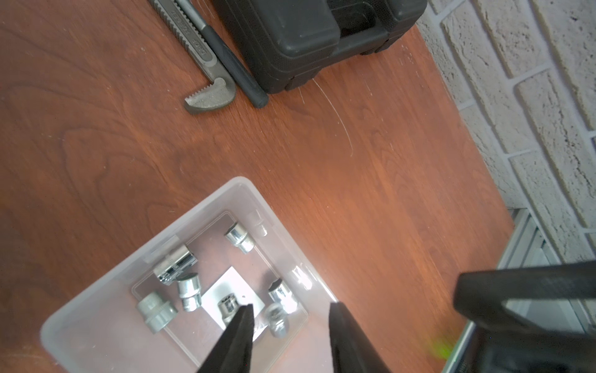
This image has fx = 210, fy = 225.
**Question:** On which side, left or right, of the fingers is the translucent plastic storage box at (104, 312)?
**Answer:** left

**Question:** For the fingertips to meet the black tool case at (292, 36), what sideways, vertical and forward/back shift is required, in cm?
**Answer:** left 0.1, up 11.6, forward 14.0

**Question:** Give me the range from the camera to the translucent plastic storage box. Use cm. Leave out the unit.
**Answer:** 14.6

